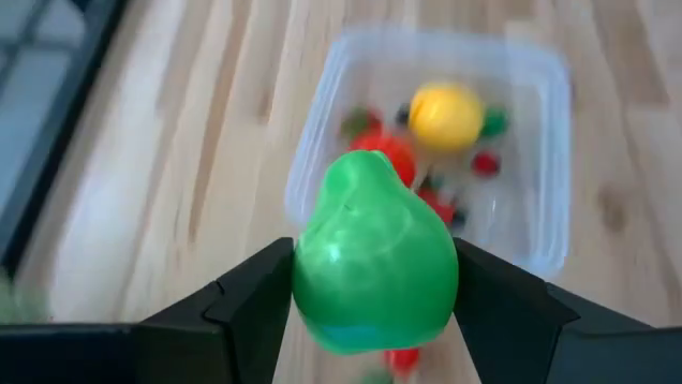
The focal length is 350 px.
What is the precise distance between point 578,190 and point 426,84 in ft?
0.522

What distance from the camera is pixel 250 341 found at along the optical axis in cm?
6.8

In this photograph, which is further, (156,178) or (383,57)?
(383,57)

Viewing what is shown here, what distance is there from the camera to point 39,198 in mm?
298

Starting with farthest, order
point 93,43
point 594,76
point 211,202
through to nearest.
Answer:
point 93,43, point 594,76, point 211,202

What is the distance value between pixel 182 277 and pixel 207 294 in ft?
0.759

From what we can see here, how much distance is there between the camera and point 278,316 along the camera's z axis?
8.8cm

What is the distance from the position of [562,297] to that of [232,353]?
0.064 metres

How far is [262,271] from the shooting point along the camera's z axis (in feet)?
0.259

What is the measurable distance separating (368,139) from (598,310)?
21.0cm

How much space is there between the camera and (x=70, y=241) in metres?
0.288

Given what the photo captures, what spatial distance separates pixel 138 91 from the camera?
0.344 metres

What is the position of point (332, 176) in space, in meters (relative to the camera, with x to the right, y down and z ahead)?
(-0.003, -0.005, 0.110)

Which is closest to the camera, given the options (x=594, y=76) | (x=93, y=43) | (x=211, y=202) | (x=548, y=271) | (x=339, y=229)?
(x=339, y=229)

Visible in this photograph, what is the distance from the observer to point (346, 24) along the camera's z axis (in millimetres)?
364

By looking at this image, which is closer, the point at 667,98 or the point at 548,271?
the point at 548,271

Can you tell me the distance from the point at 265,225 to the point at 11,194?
22.0 cm

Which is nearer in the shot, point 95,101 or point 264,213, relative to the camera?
point 264,213

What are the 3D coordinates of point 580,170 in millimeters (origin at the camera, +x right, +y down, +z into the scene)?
(200, -18, 286)

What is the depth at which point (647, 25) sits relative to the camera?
0.340 meters

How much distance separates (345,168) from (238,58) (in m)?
0.297

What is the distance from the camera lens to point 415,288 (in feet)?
0.276

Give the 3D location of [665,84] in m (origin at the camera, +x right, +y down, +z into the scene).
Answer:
(0.297, -0.099, 0.313)
